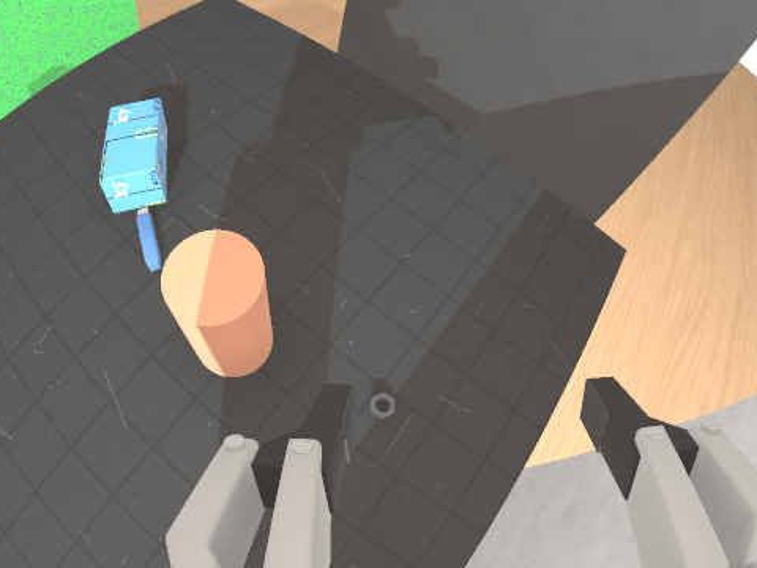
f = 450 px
(1) For alignment with the box at x=134, y=156, is a rightward move of the end effector required?
Solution: No
(2) In the wrist camera, up or down from the end effector centerline, how far is the box at x=134, y=156?
Solution: Up 0.070 metres
(3) gripper has to go right for the nut?
Solution: No
(4) What vertical correction in the tool frame aligns the tool tip with the plug?
Solution: Up 0.017 metres
(5) Give me the in-plane correction for aiming the gripper at the cylinder.
Solution: Left 0.099 metres; up 0.005 metres
(6) Do you know how far the fingertips are from point x=33, y=136?
Solution: 0.405 metres
